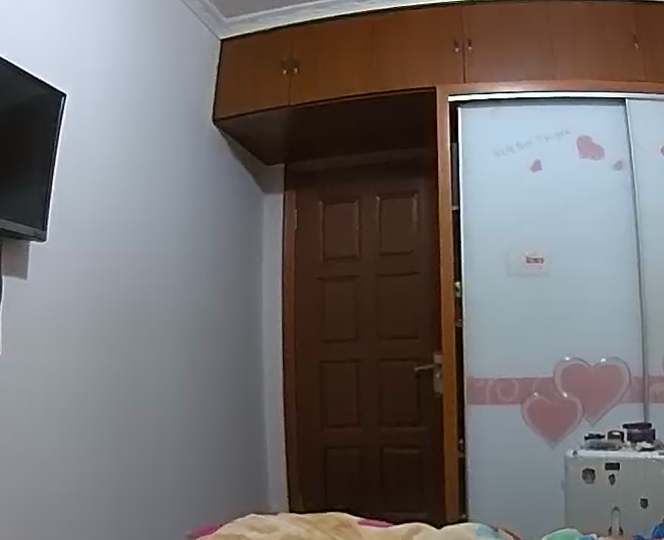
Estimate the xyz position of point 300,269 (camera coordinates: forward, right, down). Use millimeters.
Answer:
(3180, -161, -5)

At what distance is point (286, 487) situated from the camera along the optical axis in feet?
9.747

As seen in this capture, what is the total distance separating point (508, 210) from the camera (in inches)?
91.27

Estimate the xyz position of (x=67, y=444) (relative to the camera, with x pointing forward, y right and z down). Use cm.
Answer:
(167.2, -79.8, 45.8)

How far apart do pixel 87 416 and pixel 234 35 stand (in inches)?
72.84

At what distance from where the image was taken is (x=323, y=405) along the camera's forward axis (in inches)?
117.91

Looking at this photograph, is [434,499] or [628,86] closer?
[628,86]

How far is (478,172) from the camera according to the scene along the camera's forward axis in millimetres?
2387

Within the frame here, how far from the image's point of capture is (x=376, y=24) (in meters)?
2.593

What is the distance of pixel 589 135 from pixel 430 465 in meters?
1.629

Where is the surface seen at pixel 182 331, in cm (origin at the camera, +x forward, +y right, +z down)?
(241.6, -59.6, 22.1)

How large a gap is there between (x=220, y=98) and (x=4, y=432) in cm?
179.6

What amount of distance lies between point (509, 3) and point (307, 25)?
2.879 ft

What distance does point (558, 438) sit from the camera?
2.074 metres

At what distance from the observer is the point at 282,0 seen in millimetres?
2655

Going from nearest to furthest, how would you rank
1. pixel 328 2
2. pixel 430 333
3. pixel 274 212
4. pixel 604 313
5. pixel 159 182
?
pixel 604 313, pixel 159 182, pixel 328 2, pixel 430 333, pixel 274 212

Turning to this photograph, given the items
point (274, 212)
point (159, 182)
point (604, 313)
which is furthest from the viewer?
point (274, 212)

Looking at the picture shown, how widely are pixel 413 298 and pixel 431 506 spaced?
3.235ft

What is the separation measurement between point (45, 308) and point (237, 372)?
128.1 centimetres

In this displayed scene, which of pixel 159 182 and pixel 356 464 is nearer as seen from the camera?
pixel 159 182

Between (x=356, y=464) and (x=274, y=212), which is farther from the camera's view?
(x=274, y=212)

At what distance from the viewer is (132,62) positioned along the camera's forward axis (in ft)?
7.043

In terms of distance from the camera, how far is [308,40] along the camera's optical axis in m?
2.683
